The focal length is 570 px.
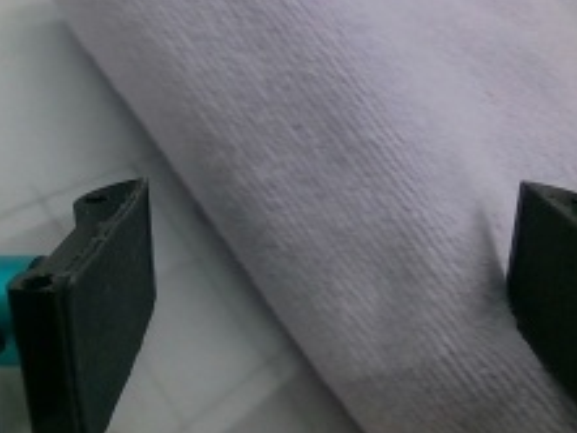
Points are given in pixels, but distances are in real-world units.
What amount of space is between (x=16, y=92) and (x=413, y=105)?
0.078 meters

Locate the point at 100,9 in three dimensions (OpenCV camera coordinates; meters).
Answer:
(-0.035, -0.039, 0.103)

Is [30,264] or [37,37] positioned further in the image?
[37,37]

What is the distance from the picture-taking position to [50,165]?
0.108 m

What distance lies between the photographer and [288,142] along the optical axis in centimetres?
9.2

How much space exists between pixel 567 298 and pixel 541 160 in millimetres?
59

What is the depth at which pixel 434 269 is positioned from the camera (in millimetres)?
86

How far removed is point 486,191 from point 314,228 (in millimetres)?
31

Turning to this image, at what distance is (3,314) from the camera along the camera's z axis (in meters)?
0.069

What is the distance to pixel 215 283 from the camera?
0.112 meters

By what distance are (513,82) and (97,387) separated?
0.395ft

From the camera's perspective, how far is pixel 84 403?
65 mm

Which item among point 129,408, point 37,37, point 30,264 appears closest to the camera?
point 30,264

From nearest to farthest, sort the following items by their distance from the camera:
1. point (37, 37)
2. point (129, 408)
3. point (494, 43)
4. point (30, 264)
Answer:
point (30, 264) < point (129, 408) < point (37, 37) < point (494, 43)

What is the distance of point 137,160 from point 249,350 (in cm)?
4.5

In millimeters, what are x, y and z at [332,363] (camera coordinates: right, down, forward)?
(8, 26, 100)

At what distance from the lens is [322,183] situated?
0.087 metres

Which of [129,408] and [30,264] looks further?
[129,408]

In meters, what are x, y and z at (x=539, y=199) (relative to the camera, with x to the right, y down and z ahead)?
(0.037, -0.003, 0.085)

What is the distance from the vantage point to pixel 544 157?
0.428ft

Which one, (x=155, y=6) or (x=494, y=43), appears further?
(x=494, y=43)

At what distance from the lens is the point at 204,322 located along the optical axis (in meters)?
0.107

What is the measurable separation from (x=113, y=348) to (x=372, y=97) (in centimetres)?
5.2
